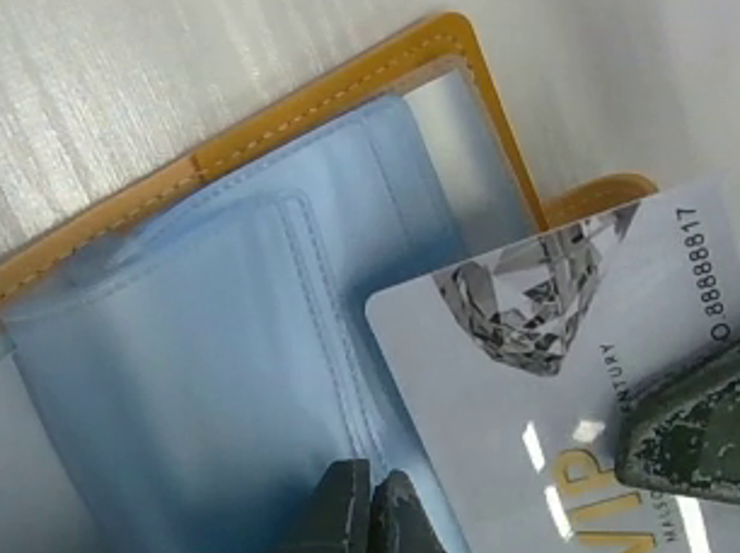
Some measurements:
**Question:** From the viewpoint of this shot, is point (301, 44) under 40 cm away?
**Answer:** yes

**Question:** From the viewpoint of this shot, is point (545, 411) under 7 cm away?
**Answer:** no

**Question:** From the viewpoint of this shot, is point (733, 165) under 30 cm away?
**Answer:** yes

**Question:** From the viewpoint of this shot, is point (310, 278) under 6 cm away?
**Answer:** no

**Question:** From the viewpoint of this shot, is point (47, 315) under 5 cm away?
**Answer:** no

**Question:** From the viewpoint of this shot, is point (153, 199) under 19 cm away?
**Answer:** yes

